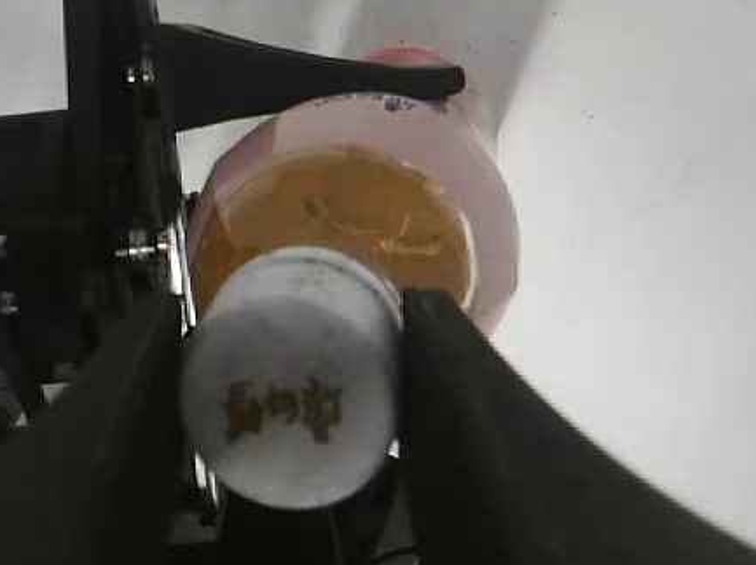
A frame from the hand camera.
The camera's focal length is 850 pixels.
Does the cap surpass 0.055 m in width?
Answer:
no
